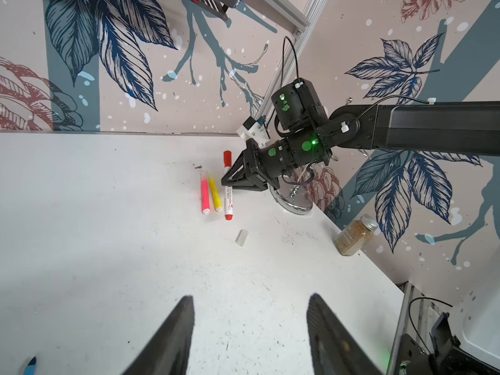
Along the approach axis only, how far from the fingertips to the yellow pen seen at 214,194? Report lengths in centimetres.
Approx. 37.8 centimetres
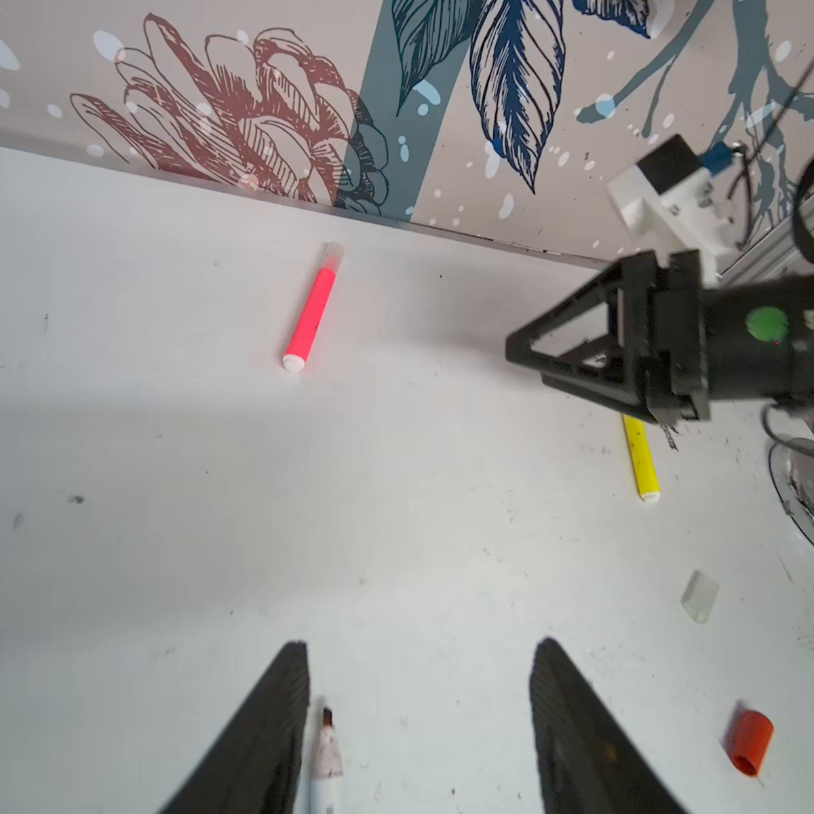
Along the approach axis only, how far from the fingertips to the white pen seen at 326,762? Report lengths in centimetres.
Approx. 5.5 centimetres
